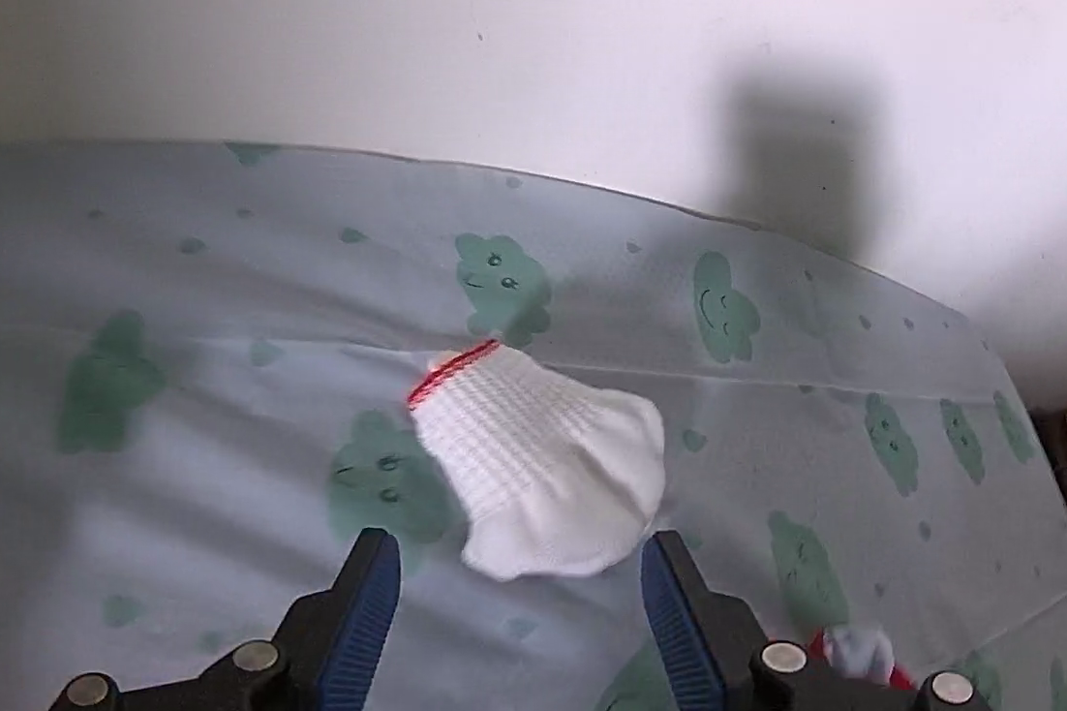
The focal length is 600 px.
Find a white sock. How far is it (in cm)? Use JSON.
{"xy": [553, 467], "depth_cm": 17.8}
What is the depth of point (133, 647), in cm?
14.2
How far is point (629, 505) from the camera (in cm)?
19.0
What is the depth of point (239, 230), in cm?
24.0
